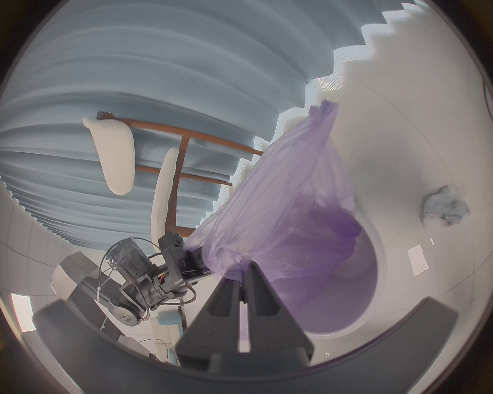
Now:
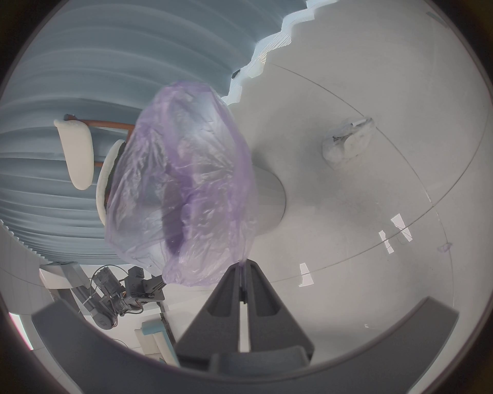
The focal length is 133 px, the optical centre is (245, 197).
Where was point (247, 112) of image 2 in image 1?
[335, 136]
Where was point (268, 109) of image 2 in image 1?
[364, 141]
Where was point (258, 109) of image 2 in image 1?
[350, 136]
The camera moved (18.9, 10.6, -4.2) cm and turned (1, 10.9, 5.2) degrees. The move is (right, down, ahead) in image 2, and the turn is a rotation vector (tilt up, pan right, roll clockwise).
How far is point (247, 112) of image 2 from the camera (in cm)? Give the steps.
Match in image 1: (335, 136)
Lens distortion: too large to triangulate
Depth by eye ≈ 44.7 cm
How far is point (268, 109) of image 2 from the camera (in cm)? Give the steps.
Match in image 1: (364, 141)
Lens distortion: too large to triangulate
Depth by eye ≈ 38.2 cm
